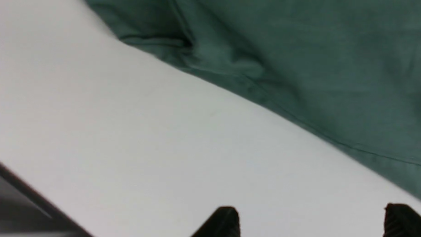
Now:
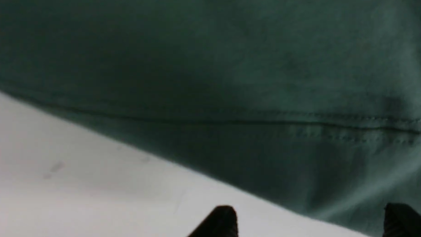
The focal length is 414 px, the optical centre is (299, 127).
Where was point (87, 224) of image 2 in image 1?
[336, 225]
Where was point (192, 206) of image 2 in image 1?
hidden
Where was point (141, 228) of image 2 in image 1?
[362, 230]
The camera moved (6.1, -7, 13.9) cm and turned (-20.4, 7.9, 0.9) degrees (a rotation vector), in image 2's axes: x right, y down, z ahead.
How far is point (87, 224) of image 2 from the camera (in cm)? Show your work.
In image 1: (336, 225)
Lens distortion: small
Without the rotation = (336, 225) rotated by (20.4, -7.9, -0.9) degrees = (278, 75)
Parallax in x = 278 - 87 = 191 px
Pixels from centre = 278 - 299 = -21 px
Depth = (focal length * move right - pixels from centre * move ahead) / parallax = (414 * 6.1 - (-21) * 13.9) / 191 = (2525.4 - (-291.9)) / 191 = 2817.3 / 191 = 14.8 cm
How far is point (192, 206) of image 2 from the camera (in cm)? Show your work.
In image 1: hidden, so can't triangulate
Depth ~ 15.0 cm
